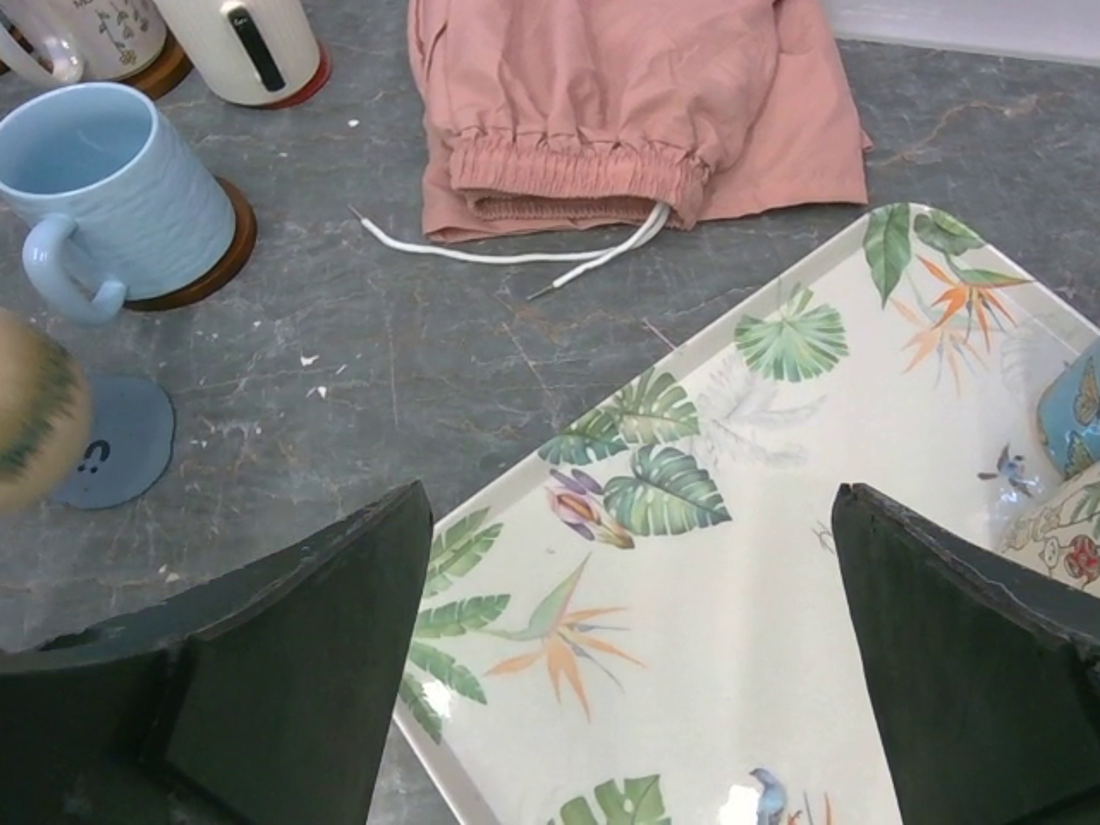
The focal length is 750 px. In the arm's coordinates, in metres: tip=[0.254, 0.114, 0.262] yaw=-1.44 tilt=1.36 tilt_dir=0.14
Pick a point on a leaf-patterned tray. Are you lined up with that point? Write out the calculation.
Leaf-patterned tray: at (633, 683)
Where the gripper would land if lowered vertically: (635, 676)
Offset right in the image: about -0.002 m
Offset up in the image: about -0.004 m
Image right, in the arm's axes = (cos(yaw), sin(yaw)) = (cos(-1.44), sin(-1.44)) = (0.130, -0.991)
Image up, in the arm's axes = (-sin(yaw), cos(yaw)) = (0.991, 0.130)
Move = offset right * image right + offset up * image up = -0.002 * (0.130, -0.991) + (-0.004) * (0.991, 0.130) = (-0.004, 0.001) m
New position = tip + move = (0.254, 0.114) + (-0.004, 0.001) = (0.250, 0.115) m
Distance to move = sqrt((-0.004)^2 + 0.001^2) = 0.004 m
Lined up (within 0.02 m)? 0.004 < 0.02, so yes
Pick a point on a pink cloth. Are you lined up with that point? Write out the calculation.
Pink cloth: at (612, 103)
Where the gripper would land if lowered vertically: (635, 676)
Offset right in the image: about -0.016 m
Offset up in the image: about 0.340 m
Image right, in the arm's axes = (cos(yaw), sin(yaw)) = (cos(-1.44), sin(-1.44)) = (0.130, -0.991)
Image up, in the arm's axes = (-sin(yaw), cos(yaw)) = (0.991, 0.130)
Move = offset right * image right + offset up * image up = -0.016 * (0.130, -0.991) + 0.340 * (0.991, 0.130) = (0.335, 0.060) m
New position = tip + move = (0.254, 0.114) + (0.335, 0.060) = (0.589, 0.174) m
Distance to move = sqrt(0.335^2 + 0.060^2) = 0.340 m
Lined up (within 0.02 m)? 0.340 >= 0.02, so no
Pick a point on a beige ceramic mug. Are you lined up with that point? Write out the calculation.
Beige ceramic mug: at (0, 391)
Where the gripper would land if lowered vertically: (635, 676)
Offset right in the image: about -0.266 m
Offset up in the image: about 0.095 m
Image right, in the arm's axes = (cos(yaw), sin(yaw)) = (cos(-1.44), sin(-1.44)) = (0.130, -0.991)
Image up, in the arm's axes = (-sin(yaw), cos(yaw)) = (0.991, 0.130)
Move = offset right * image right + offset up * image up = -0.266 * (0.130, -0.991) + 0.095 * (0.991, 0.130) = (0.060, 0.276) m
New position = tip + move = (0.254, 0.114) + (0.060, 0.276) = (0.314, 0.390) m
Distance to move = sqrt(0.060^2 + 0.276^2) = 0.282 m
Lined up (within 0.02 m)? 0.282 >= 0.02, so no
